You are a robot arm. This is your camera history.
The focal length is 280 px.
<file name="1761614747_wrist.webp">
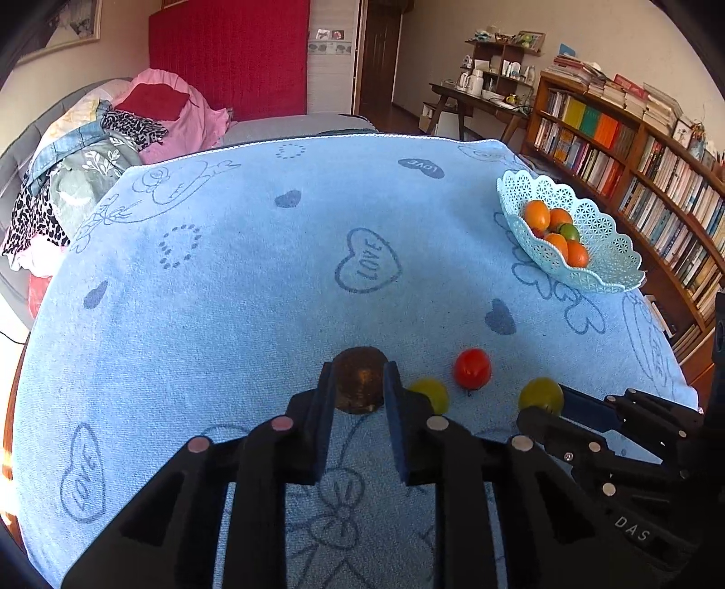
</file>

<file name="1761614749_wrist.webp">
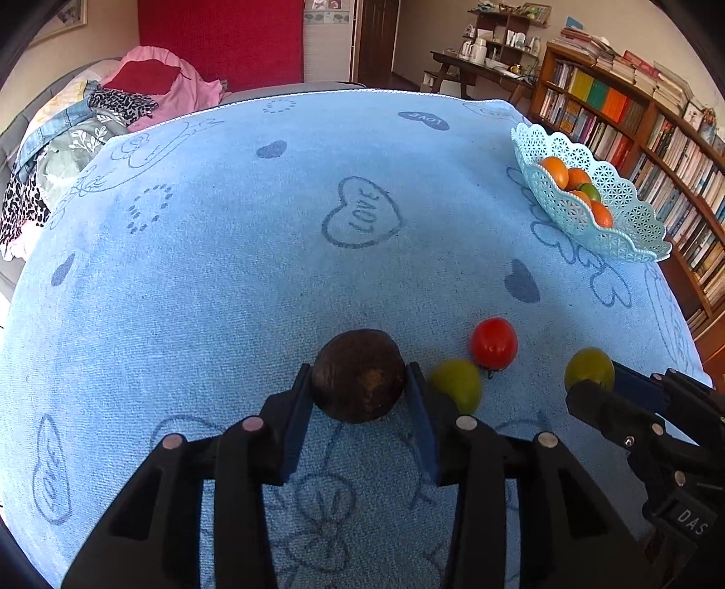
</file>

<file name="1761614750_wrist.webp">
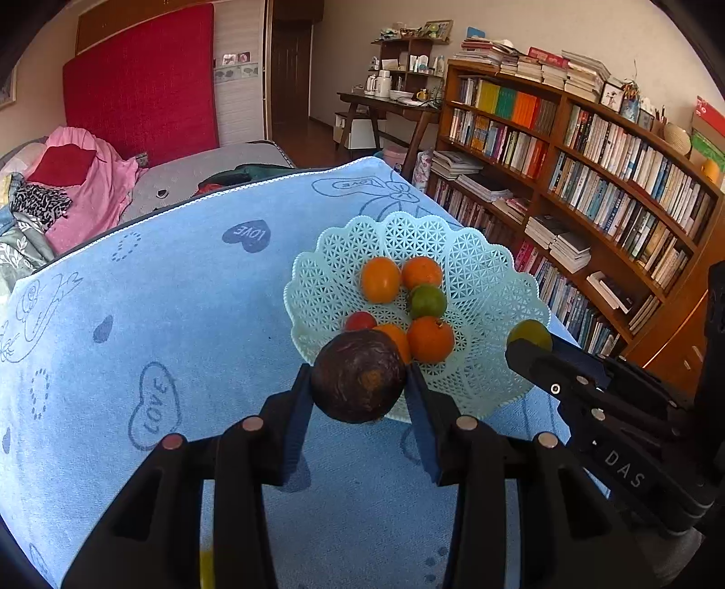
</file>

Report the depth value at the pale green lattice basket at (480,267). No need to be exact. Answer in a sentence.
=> The camera is 0.3m from the pale green lattice basket at (480,267).
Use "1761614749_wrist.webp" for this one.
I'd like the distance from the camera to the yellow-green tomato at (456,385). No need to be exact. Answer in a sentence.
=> The depth is 0.1m.
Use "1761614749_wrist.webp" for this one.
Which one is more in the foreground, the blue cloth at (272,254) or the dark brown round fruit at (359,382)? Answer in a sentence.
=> Pretty sure it's the dark brown round fruit.
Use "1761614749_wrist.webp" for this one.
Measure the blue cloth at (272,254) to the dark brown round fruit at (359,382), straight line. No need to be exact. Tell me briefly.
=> About 0.1m apart.
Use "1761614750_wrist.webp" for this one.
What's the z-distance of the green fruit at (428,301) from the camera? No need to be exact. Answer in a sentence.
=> The camera is 0.2m from the green fruit at (428,301).
